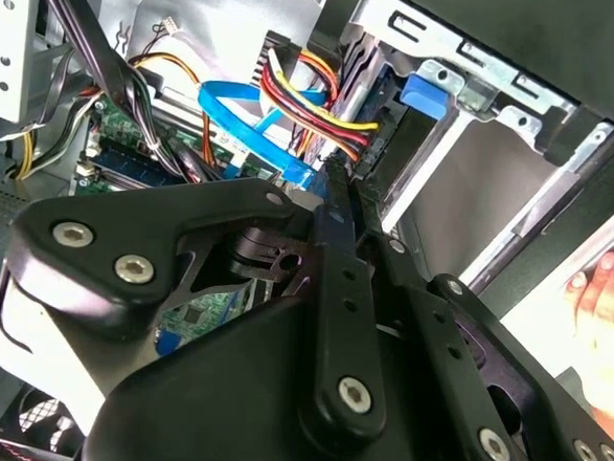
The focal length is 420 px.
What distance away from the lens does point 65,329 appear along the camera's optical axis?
0.07m

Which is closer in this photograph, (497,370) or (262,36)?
(497,370)

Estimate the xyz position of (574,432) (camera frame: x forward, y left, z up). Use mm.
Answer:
(82, -53, -40)

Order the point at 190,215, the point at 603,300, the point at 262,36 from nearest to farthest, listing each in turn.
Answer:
1. the point at 190,215
2. the point at 262,36
3. the point at 603,300

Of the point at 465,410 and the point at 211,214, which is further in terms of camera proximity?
the point at 211,214

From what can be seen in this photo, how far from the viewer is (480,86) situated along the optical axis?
0.479 feet

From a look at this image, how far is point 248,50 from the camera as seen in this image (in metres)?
0.29

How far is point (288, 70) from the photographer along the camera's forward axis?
0.17m

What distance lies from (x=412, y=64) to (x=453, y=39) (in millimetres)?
19

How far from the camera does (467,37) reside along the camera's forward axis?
0.13 m

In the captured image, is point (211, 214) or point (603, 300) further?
point (603, 300)

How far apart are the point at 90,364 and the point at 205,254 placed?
0.04 m

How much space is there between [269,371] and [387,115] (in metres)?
0.12

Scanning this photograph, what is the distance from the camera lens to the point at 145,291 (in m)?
0.07

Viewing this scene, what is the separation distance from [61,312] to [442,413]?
65mm

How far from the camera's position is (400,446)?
67 mm

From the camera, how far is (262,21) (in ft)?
0.92

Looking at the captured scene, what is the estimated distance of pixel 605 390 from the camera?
1.332ft

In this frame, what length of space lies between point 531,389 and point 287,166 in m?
0.11

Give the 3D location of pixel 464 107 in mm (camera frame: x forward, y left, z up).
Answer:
(151, -58, 45)

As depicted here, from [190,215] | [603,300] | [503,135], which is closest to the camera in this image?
[190,215]

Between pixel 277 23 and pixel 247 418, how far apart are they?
0.907 feet

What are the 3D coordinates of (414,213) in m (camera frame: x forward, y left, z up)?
(0.311, -0.081, 0.013)
